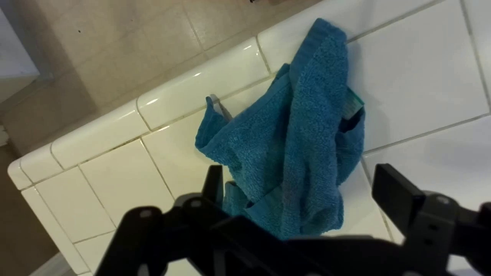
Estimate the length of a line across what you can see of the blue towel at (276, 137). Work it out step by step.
Actual span ≈ 15.0 cm
Opposite edges: (206, 156), (365, 114)
Span in the image = √((365 − 206)² + (156 − 114)²) = 164 px
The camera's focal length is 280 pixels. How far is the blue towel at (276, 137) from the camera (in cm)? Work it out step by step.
Depth = focal length × actual span ÷ span in the image = 280 × 15.0 ÷ 164 = 25.6 cm
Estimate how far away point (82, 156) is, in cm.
37.8
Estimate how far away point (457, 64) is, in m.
0.233
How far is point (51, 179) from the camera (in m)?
0.410
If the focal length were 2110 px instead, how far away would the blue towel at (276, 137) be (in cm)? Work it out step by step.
Depth = focal length × actual span ÷ span in the image = 2110 × 15.0 ÷ 164 = 193.0 cm
